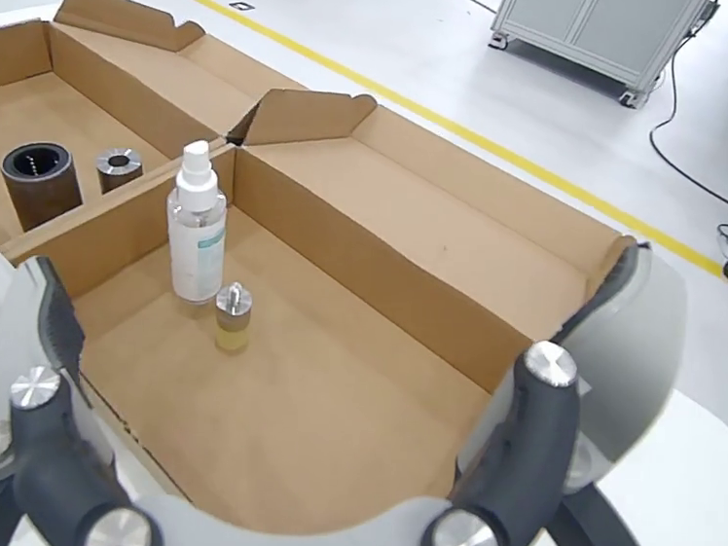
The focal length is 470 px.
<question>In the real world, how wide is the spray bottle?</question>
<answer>39 mm</answer>
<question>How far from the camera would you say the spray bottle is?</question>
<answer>312 mm</answer>
